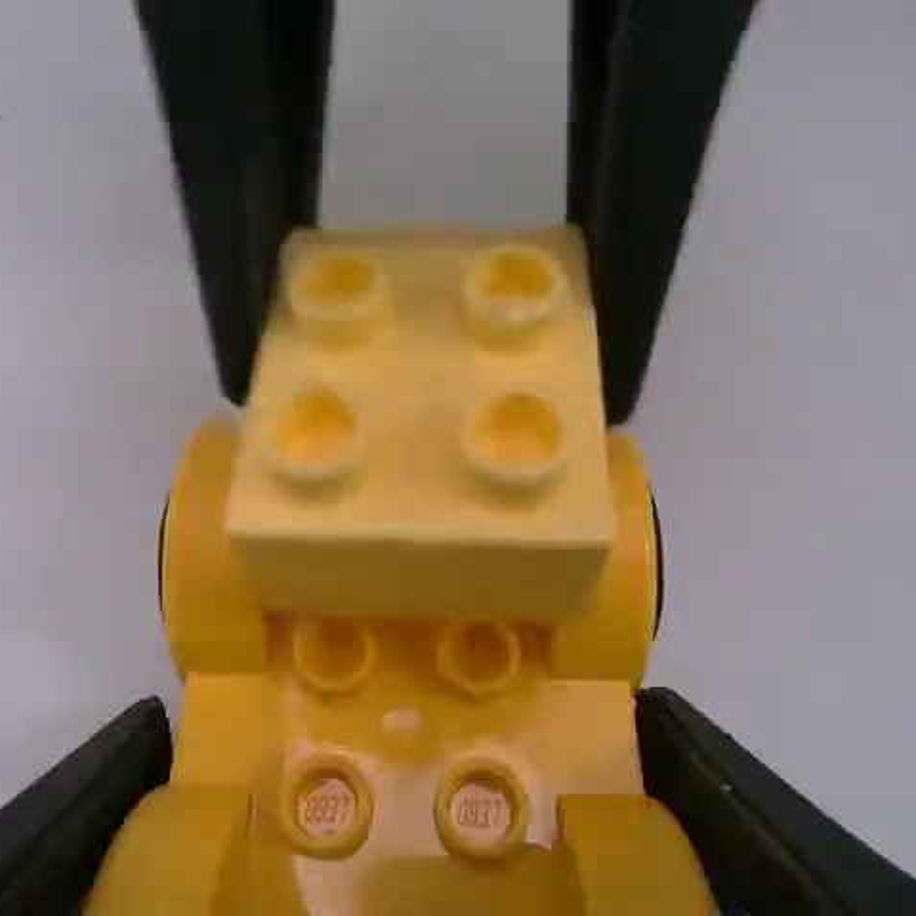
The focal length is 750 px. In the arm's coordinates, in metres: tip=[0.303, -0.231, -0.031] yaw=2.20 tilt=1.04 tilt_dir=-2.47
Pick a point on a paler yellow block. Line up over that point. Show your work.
Paler yellow block: at (420, 409)
Going straight down, the gripper lands at: (403, 735)
Error right in the picture ≈ 0.006 m
Error up in the picture ≈ 0.019 m
Picture right, in the arm's axes = (cos(yaw), sin(yaw)) = (cos(2.20), sin(2.20)) = (-0.589, 0.808)
Picture up, in the arm's axes = (-sin(yaw), cos(yaw)) = (-0.808, -0.589)
Move = error right × picture right + error up × picture up = 0.006 × (-0.589, 0.808) + 0.019 × (-0.808, -0.589) = (-0.019, -0.006) m
New position = tip + move = (0.303, -0.231) + (-0.019, -0.006) = (0.284, -0.237) m
Distance to move = √((-0.019)² + (-0.006)²) = 0.01992 m
Already lined up (within 0.02 m)? 0.01992 < 0.02, so yes
